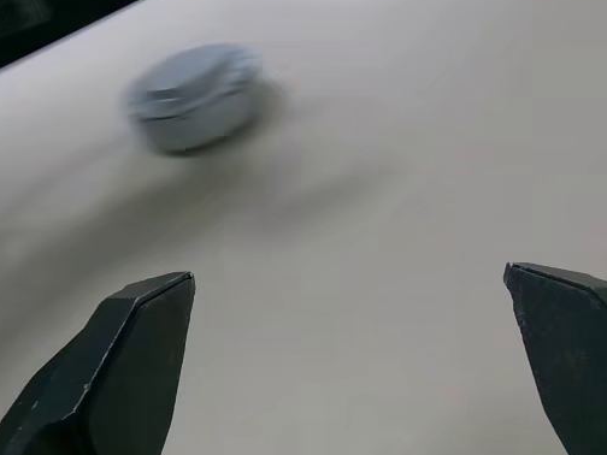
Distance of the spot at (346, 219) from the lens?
The camera is 22.8 centimetres from the spot at (346, 219).

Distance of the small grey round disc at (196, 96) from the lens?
The camera is 29.9 centimetres from the small grey round disc at (196, 96).

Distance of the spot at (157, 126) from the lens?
The camera is 30.4 centimetres from the spot at (157, 126).

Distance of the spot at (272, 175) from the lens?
The camera is 26.6 centimetres from the spot at (272, 175).

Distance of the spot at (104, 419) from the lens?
The camera is 6.2 centimetres from the spot at (104, 419).

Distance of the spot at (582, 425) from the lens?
The camera is 7.9 centimetres from the spot at (582, 425).

